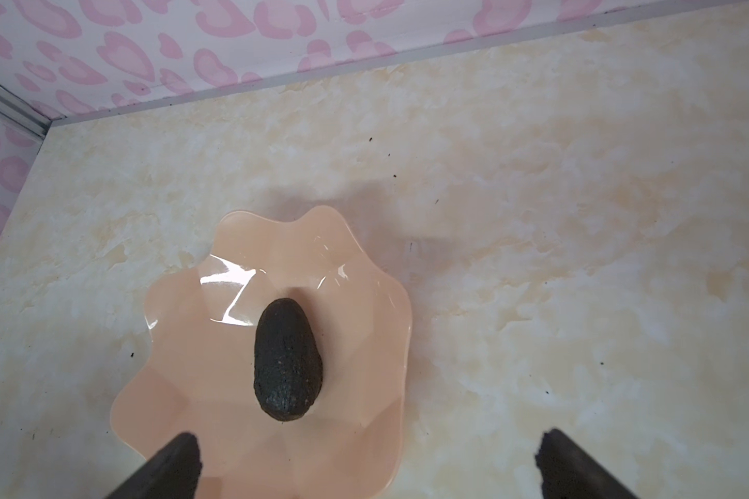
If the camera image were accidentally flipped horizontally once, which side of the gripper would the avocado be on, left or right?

Right

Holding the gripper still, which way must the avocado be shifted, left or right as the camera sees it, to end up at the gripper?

Right

